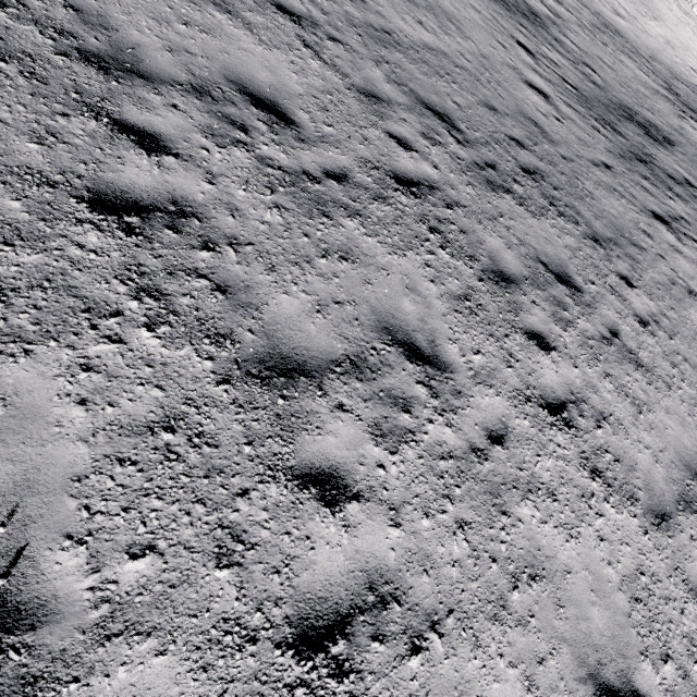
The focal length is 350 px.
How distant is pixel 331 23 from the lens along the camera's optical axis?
6.98 m

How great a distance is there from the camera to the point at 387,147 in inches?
230

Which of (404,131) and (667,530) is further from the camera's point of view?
(404,131)

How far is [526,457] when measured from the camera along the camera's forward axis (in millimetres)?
4320

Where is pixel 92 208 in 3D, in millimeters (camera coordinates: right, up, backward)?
(-2375, 1296, -3227)

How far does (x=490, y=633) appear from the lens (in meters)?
3.25

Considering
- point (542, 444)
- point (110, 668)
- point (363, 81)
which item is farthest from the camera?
point (363, 81)

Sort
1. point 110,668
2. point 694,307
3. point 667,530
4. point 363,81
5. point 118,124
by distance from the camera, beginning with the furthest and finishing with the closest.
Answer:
point 694,307, point 363,81, point 667,530, point 118,124, point 110,668

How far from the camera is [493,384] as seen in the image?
4.58 metres

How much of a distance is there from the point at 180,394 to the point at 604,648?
5104mm

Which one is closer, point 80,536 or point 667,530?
point 80,536

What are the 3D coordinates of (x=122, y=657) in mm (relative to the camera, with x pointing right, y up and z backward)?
(-1401, -1914, -2160)

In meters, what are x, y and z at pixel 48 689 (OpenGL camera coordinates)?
(-1.71, -1.95, -1.99)

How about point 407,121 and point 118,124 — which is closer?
point 118,124

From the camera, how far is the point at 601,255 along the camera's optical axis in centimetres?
766

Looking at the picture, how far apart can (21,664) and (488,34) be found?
54.3 feet

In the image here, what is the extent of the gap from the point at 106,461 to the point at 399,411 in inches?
104

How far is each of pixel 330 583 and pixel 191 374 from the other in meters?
2.08

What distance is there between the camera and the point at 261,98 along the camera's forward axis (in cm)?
500

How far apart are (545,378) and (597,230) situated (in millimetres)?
5331

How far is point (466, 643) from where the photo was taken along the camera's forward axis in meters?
3.12

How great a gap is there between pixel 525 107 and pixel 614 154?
4163 millimetres

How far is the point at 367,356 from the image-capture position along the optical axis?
3.90 metres
